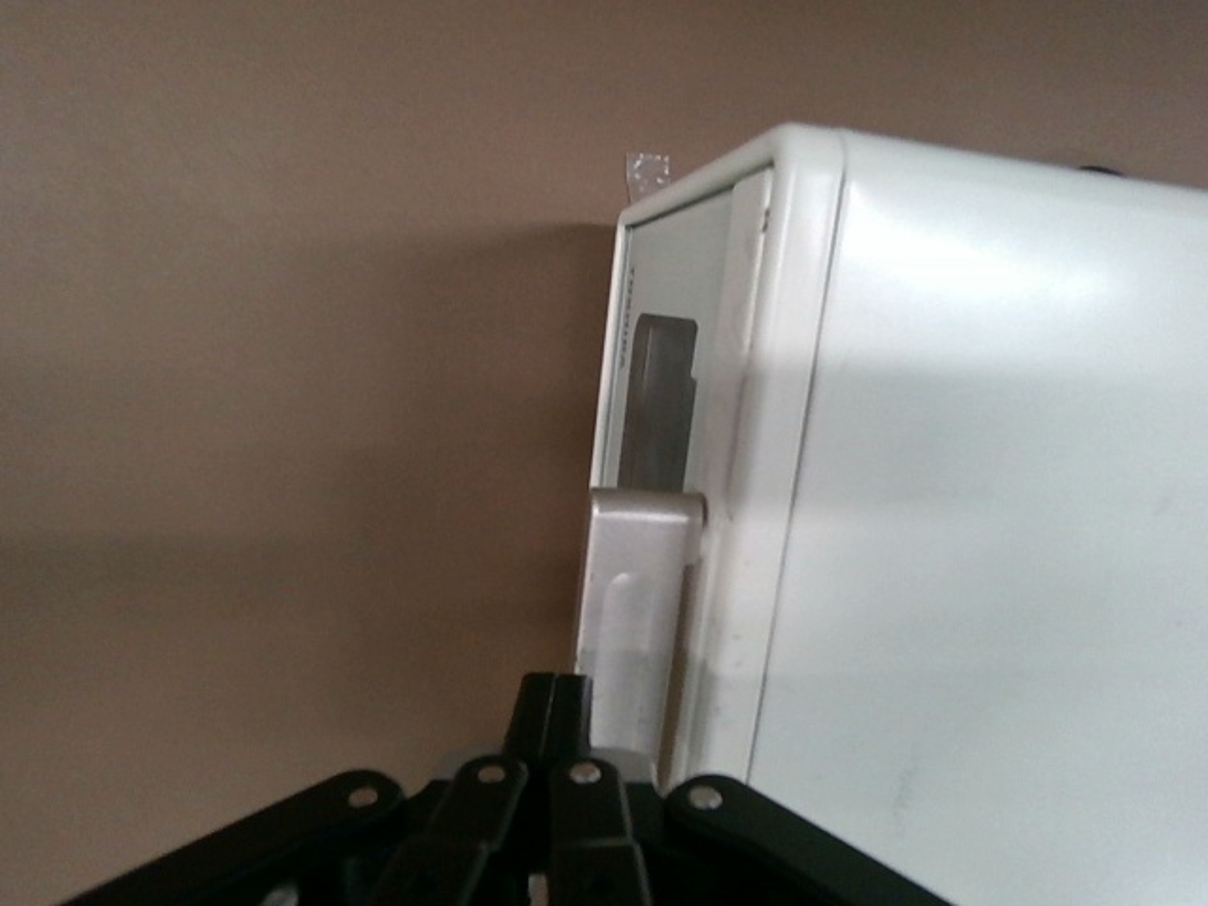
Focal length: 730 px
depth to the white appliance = 0.164 m.
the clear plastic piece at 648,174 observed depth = 0.339 m.
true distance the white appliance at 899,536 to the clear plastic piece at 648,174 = 0.235 m.
